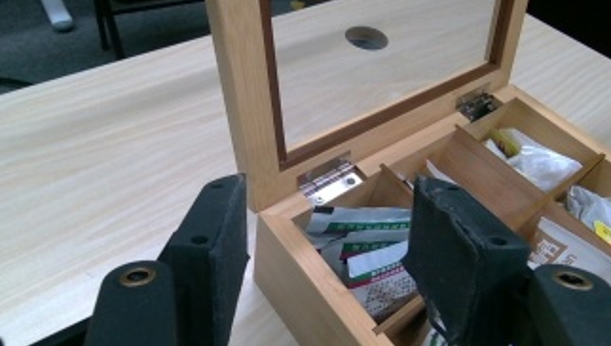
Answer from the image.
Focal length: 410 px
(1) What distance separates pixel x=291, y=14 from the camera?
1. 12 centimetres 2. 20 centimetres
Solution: 2. 20 centimetres
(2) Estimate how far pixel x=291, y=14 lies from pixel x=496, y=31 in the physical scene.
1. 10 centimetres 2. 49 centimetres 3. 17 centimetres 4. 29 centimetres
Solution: 3. 17 centimetres
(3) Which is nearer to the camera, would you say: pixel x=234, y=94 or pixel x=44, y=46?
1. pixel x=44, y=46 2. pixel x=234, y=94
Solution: 2. pixel x=234, y=94
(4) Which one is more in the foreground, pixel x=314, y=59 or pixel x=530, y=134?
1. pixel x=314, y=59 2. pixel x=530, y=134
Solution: 1. pixel x=314, y=59
